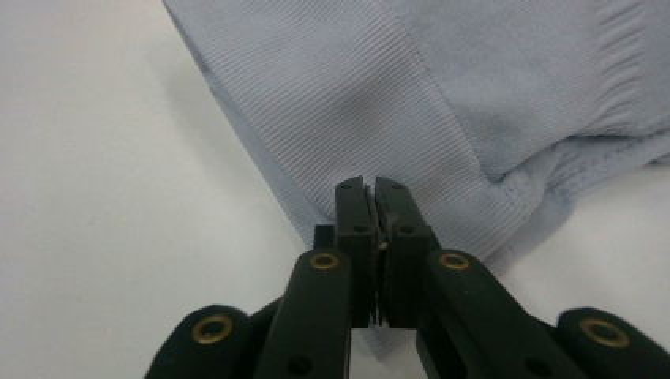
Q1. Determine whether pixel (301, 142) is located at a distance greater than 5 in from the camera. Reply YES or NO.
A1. NO

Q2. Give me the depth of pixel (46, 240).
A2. 12.1 cm

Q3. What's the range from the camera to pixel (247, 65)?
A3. 9.3 cm

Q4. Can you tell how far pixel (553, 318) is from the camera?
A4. 11.5 cm

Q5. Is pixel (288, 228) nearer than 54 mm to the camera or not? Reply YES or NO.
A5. NO

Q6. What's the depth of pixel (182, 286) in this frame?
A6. 11.6 cm

